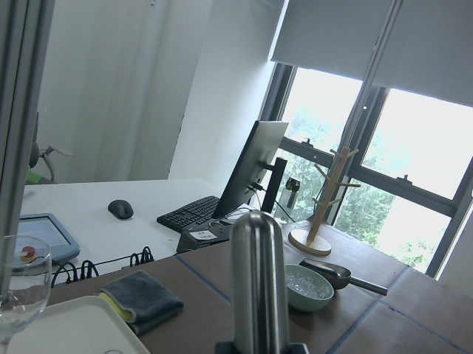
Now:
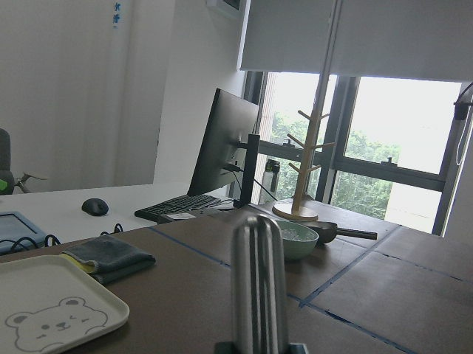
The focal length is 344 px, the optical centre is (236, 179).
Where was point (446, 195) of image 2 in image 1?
[455, 223]
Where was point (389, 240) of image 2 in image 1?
[396, 286]
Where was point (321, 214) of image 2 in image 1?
[334, 247]
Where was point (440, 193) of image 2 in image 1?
[449, 219]
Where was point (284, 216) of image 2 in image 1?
[299, 247]
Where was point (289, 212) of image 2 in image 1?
[304, 241]
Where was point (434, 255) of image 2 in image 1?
[437, 311]
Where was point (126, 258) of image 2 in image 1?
[159, 305]
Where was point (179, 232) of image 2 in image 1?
[203, 265]
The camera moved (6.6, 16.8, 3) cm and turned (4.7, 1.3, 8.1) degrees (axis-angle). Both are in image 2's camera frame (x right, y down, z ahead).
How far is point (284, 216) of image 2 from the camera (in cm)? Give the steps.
Same point in image 1: (299, 247)
Lens distortion: small
Without the rotation = (299, 247) rotated by (-4.7, -1.3, -8.1) degrees = (303, 267)
Shift in y = 267 - 216 = 51 px
Pixels from centre = 267 - 179 = 88 px
Depth = (focal length * move down - pixels from centre * move ahead) / shift = (344 * 16.8 - 88 * 3) / 51 = (5779.2 - 264) / 51 = 5515.2 / 51 = 108.1 cm
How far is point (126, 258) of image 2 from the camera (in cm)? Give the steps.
Same point in image 1: (159, 305)
Lens distortion: small
Without the rotation = (159, 305) rotated by (-4.7, -1.3, -8.1) degrees = (169, 349)
Shift in y = 349 - 258 = 91 px
Pixels from centre = 349 - 179 = 170 px
Depth = (focal length * move down - pixels from centre * move ahead) / shift = (344 * 16.8 - 170 * 3) / 91 = (5779.2 - 510) / 91 = 5269.2 / 91 = 57.9 cm
